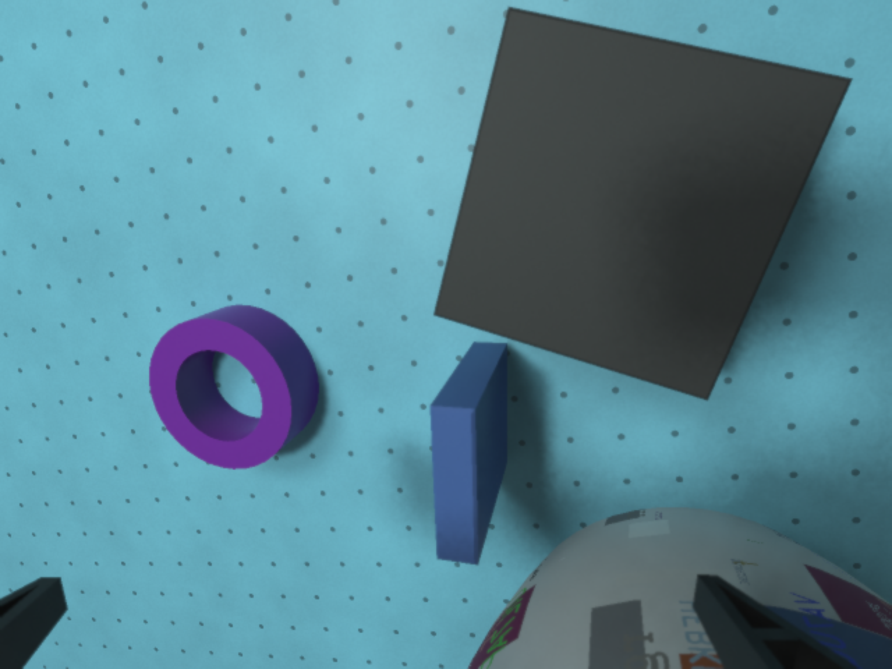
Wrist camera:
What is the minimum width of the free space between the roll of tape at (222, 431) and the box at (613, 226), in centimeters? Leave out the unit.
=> 6.2
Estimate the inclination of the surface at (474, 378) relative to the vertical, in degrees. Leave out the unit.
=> 0
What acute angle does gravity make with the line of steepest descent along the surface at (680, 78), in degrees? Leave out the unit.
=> 90
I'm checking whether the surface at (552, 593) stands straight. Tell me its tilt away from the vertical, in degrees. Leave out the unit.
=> 12
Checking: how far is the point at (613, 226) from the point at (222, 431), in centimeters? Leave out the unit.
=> 14.6
